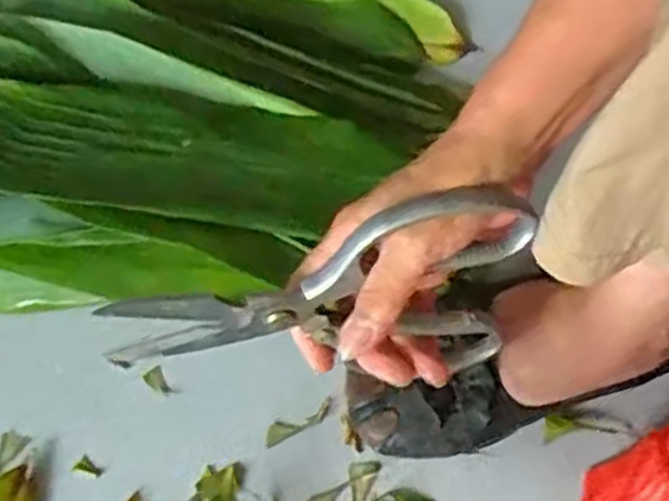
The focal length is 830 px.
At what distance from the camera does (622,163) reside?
29.8 cm

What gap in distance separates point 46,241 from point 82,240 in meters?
0.021

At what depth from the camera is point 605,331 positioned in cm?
42.3

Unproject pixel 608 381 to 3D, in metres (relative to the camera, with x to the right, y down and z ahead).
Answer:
(0.154, 0.074, 0.459)

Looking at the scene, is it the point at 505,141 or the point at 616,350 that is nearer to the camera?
the point at 505,141

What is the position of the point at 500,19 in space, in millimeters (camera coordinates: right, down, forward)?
(176, -242, 884)

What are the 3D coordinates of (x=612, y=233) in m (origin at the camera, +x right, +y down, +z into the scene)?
(0.110, -0.007, 0.328)

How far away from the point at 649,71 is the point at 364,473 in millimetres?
312

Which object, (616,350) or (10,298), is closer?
(616,350)

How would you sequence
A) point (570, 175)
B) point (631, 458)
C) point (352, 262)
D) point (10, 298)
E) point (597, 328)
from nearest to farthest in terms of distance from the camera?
point (570, 175), point (352, 262), point (597, 328), point (631, 458), point (10, 298)

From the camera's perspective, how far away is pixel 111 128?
0.533m

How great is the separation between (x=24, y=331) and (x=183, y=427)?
0.396ft

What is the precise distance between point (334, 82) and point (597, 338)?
0.827ft

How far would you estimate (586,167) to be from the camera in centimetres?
30.1

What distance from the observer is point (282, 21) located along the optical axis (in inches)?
24.62

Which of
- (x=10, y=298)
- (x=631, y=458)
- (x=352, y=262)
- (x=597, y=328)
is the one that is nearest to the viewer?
(x=352, y=262)

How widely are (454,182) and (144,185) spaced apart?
214 mm

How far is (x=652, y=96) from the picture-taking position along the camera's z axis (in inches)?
10.41

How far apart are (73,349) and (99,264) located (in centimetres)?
6.9

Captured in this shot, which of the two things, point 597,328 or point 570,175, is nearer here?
point 570,175

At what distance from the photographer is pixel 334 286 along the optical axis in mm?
380

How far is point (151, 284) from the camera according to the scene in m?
0.509

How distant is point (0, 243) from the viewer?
49.0cm
